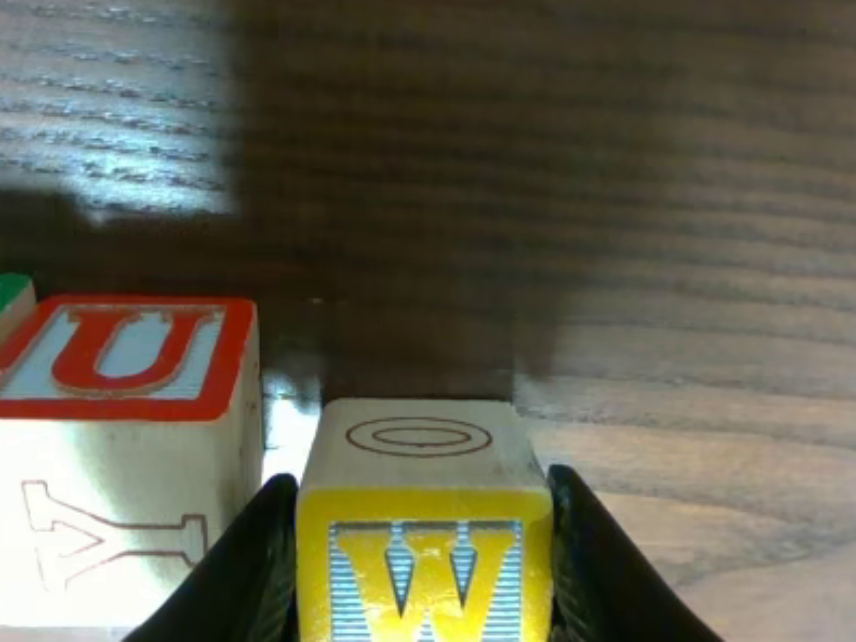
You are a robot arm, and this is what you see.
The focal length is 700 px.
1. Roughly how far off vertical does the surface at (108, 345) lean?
About 1°
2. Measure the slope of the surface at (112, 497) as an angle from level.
About 1°
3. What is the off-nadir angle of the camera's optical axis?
About 28°
